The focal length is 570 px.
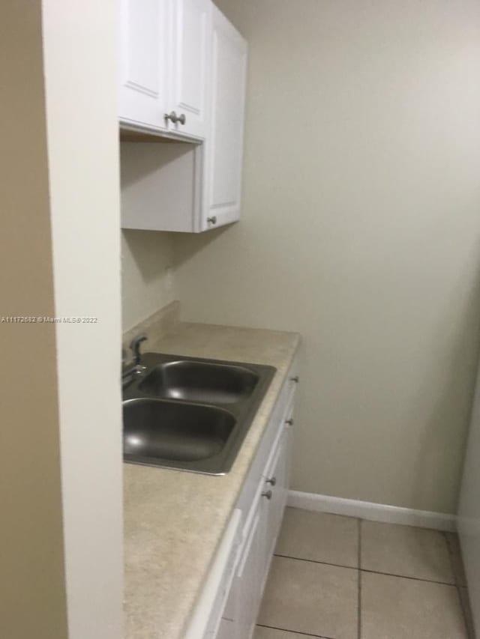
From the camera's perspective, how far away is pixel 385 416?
2.67 meters

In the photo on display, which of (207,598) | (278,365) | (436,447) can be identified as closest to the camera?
(207,598)

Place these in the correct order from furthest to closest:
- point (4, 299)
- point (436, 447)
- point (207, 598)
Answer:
point (436, 447) > point (207, 598) > point (4, 299)

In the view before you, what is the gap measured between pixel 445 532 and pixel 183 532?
1961mm

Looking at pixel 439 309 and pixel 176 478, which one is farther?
pixel 439 309

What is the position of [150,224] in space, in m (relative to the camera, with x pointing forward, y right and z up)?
(1.99, -0.31, 0.33)

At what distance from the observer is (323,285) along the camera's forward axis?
257 cm

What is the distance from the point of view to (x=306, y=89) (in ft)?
7.84

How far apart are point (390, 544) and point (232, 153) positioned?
1890 mm

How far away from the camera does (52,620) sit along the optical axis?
0.60 meters

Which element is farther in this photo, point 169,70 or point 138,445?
point 138,445

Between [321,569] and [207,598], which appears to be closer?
[207,598]

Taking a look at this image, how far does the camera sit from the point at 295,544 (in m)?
2.59

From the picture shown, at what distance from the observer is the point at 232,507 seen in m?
1.32

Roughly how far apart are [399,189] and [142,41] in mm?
1402

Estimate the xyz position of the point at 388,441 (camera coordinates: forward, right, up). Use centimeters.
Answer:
(269, 70, -58)

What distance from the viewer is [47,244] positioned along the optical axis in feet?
1.68

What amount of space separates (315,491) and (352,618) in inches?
27.9

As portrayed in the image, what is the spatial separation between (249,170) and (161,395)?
1065mm

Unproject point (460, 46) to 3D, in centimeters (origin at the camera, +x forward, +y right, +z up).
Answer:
(222, 87, 107)

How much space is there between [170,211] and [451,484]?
1.84 metres

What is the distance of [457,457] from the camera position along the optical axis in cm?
264

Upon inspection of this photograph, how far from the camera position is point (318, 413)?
2.74 metres
